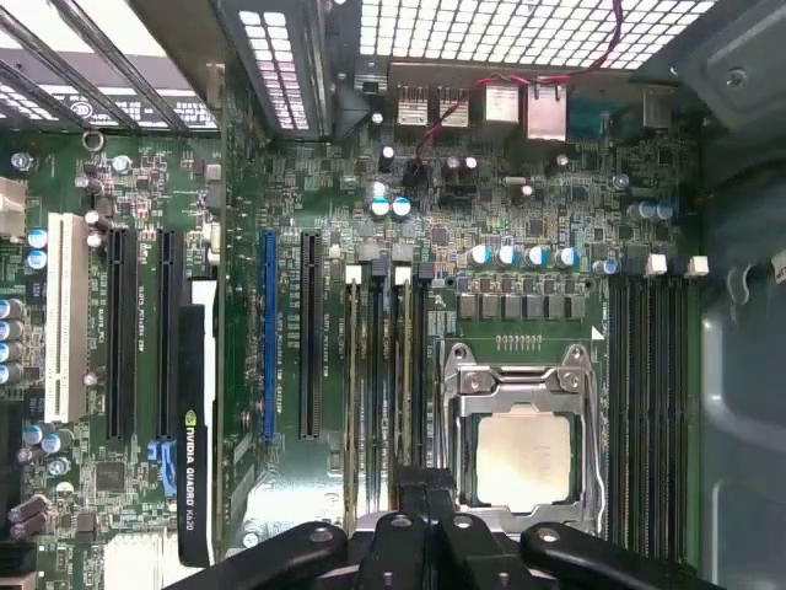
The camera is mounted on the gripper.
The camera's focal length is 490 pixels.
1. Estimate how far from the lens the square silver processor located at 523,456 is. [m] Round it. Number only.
0.22
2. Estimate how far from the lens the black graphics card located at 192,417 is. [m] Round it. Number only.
0.15
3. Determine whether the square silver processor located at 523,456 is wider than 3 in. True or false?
false
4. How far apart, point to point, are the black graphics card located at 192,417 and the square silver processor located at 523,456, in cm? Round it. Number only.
14
